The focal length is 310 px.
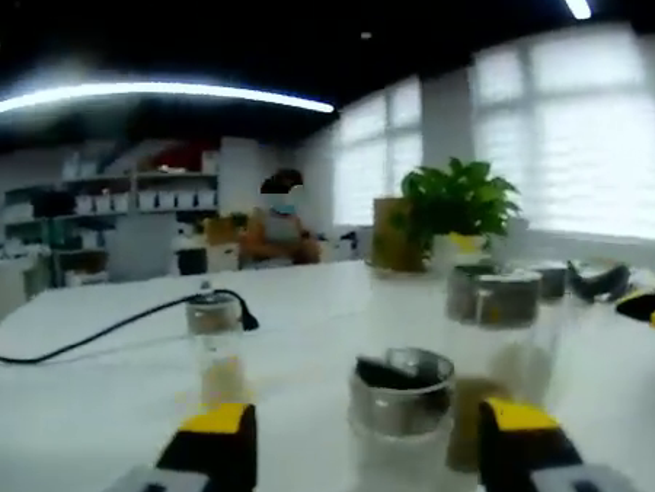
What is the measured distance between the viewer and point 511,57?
1.973m

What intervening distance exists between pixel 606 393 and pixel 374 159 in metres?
3.762

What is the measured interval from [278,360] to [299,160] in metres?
5.560

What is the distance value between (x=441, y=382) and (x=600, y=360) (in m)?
0.309

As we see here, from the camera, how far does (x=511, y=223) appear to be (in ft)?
3.659

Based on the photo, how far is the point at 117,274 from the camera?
1467mm

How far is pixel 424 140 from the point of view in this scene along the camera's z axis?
9.734 feet

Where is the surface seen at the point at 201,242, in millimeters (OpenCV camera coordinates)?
(-1298, -56, 2933)

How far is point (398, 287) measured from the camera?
72.3cm

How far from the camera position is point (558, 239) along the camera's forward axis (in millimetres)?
1765

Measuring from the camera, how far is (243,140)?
5148mm

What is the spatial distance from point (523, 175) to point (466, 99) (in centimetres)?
97.8

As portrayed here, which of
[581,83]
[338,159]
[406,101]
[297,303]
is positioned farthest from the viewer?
[338,159]

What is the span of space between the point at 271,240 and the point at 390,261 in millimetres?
933

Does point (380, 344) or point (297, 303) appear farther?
point (297, 303)

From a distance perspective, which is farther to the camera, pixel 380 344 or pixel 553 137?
pixel 553 137

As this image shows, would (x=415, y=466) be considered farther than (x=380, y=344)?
No

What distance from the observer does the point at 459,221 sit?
2.690ft

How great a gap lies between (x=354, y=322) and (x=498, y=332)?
0.345 metres

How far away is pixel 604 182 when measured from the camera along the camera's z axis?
4.688ft

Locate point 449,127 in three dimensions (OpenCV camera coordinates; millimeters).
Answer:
(1159, -1202, 2672)

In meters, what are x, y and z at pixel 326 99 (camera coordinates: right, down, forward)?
(-0.067, -2.157, 4.119)

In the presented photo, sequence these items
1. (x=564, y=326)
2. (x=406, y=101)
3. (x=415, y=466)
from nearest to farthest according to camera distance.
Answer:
(x=415, y=466)
(x=564, y=326)
(x=406, y=101)
